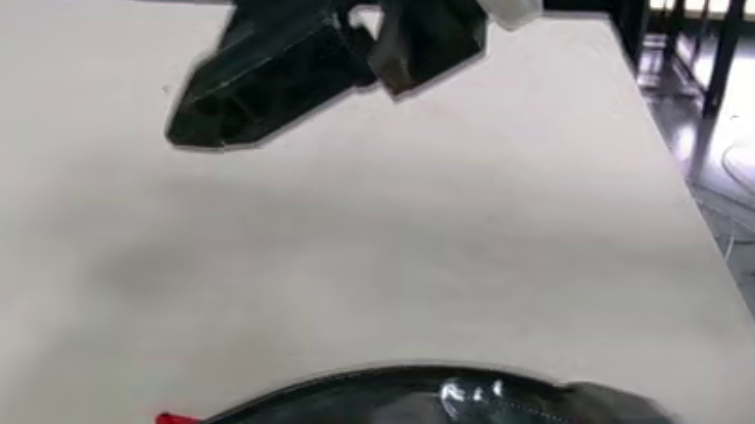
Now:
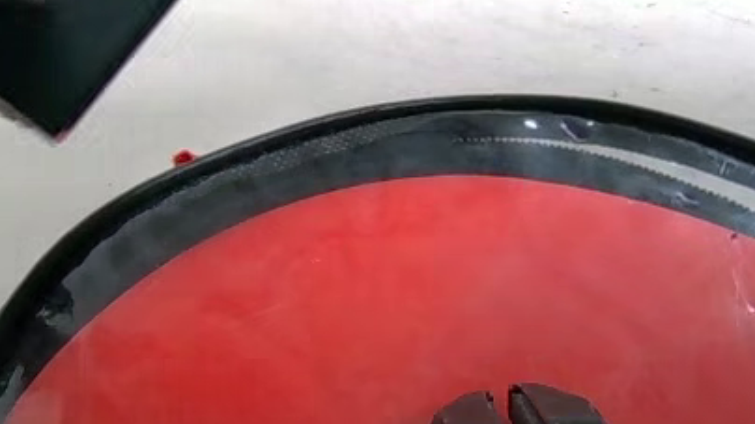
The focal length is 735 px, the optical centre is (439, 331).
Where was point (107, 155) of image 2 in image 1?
[53, 412]
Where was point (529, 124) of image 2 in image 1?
[423, 398]
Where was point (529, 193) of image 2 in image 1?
out of view
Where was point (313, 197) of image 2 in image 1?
out of view
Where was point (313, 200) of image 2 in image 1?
out of view
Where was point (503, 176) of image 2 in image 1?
out of view
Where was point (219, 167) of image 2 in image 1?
out of view
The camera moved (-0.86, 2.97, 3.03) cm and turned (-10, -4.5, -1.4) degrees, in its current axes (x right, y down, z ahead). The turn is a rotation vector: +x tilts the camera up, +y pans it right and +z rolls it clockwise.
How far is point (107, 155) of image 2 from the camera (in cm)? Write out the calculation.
In image 1: (53, 412)
Lens distortion: small
With the camera's turn undone = (53, 412) rotated by (10, 4.5, 1.4) degrees = (125, 274)
Disparity in y = 274 − 155 = 119 px
Pixels from centre = 274 − 331 = -57 px
Depth = (focal length × move down − pixels from centre × move ahead) / disparity = (735 × 2.97 − (-57) × 3.03) / 119 = (2182.95 − (-172.71)) / 119 = 2355.66 / 119 = 19.8 cm
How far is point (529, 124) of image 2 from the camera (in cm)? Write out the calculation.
In image 1: (423, 398)
Lens distortion: small
With the camera's turn undone = (423, 398) rotated by (10, 4.5, 1.4) degrees = (481, 270)
Disparity in y = 270 − 124 = 146 px
Pixels from centre = 270 − 331 = -61 px
Depth = (focal length × move down − pixels from centre × move ahead) / disparity = (735 × 2.97 − (-61) × 3.03) / 146 = (2182.95 − (-184.83)) / 146 = 2367.78 / 146 = 16.2 cm
